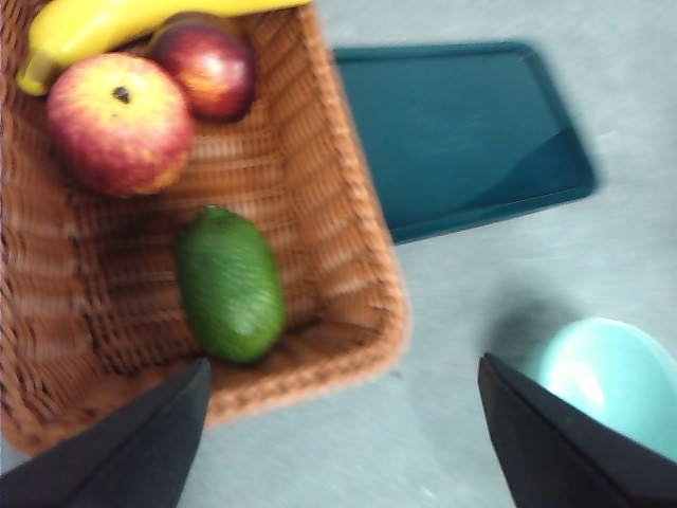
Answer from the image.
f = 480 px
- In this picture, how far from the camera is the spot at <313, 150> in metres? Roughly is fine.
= 0.31
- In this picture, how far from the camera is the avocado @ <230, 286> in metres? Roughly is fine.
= 0.24
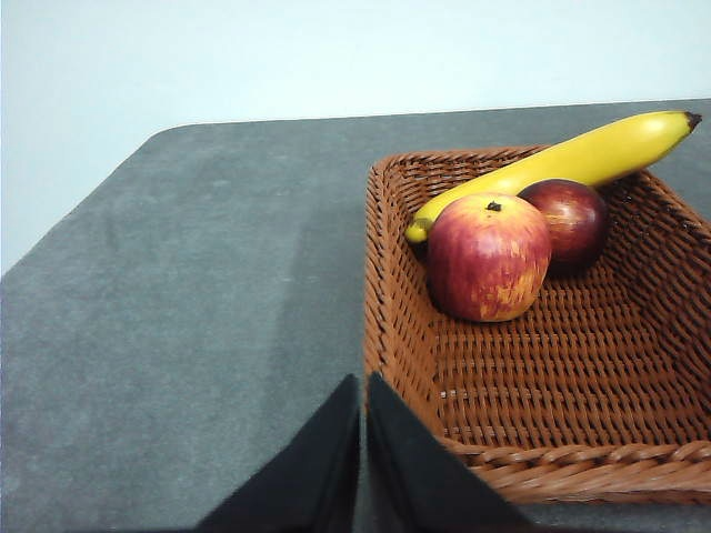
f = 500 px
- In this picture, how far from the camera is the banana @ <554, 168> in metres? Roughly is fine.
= 0.35
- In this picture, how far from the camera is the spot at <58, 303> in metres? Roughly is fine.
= 0.36
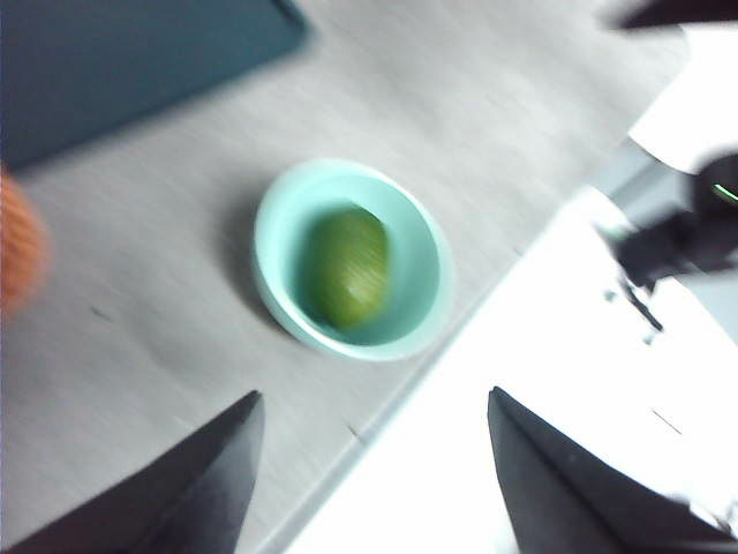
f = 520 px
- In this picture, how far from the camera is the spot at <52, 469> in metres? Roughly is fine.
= 0.24
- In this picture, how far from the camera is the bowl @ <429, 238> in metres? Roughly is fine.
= 0.34
